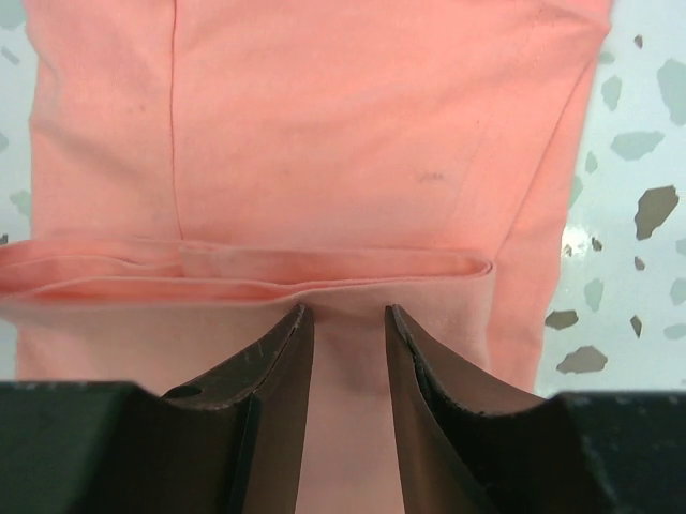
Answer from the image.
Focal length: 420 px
Prompt: From the fingertips, how far forward (along the gripper axis) is the salmon-pink cloth t-shirt at (247,160)? Use a full sentence.
Response: Moving straight along its axis, the tool tip reaches the level of the salmon-pink cloth t-shirt at (247,160) after 6.6 cm.

Prompt: For alignment with the salmon-pink cloth t-shirt at (247,160), is a left correction of the hand required? True or false?
Response: True.

